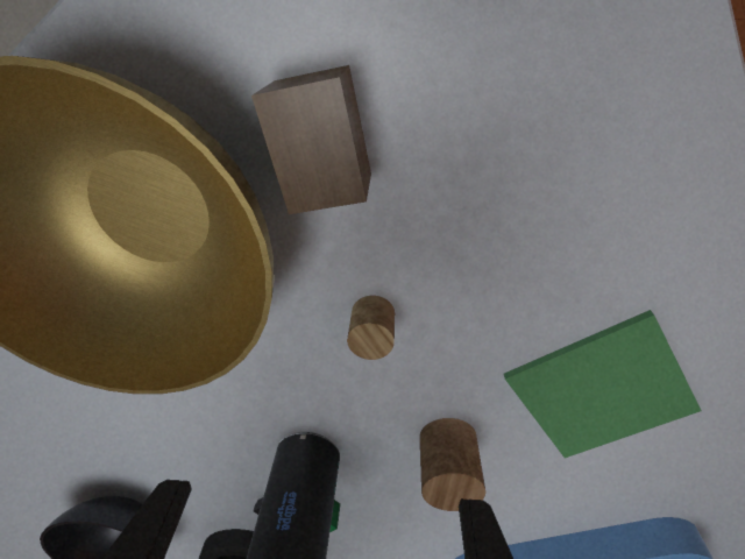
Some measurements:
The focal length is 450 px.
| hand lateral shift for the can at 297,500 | Left by 0.043 m. |
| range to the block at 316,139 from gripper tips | 0.144 m. |
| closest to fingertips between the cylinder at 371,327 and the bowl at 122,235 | The cylinder. |
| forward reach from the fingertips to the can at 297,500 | 0.102 m. |
